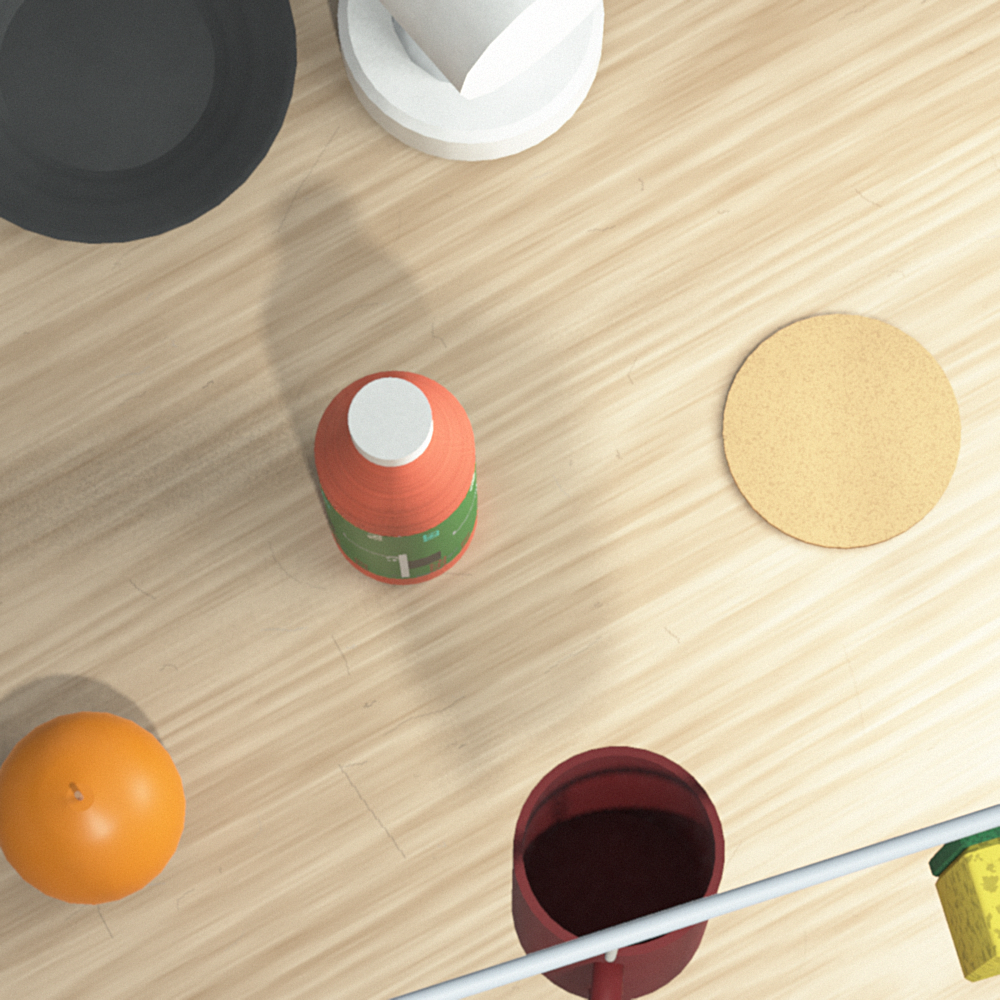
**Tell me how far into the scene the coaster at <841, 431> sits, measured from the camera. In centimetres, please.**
Around 176 centimetres.

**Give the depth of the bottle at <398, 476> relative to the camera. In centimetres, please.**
Around 160 centimetres.

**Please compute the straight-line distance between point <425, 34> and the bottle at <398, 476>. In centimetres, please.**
Around 17 centimetres.

